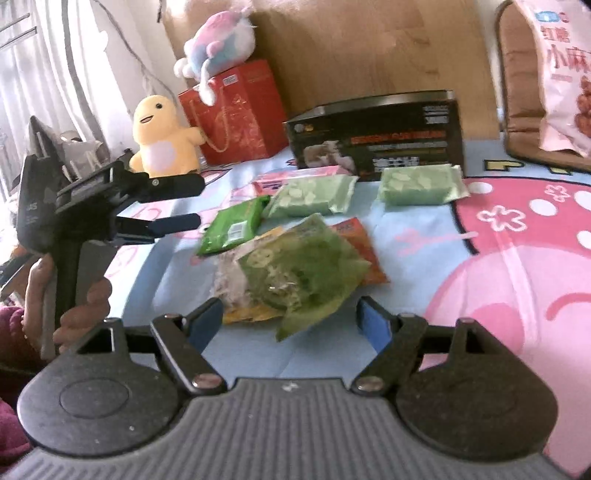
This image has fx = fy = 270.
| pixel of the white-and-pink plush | <222, 41> |
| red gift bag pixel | <244, 115> |
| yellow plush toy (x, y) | <163, 137> |
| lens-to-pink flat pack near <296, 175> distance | 309mm |
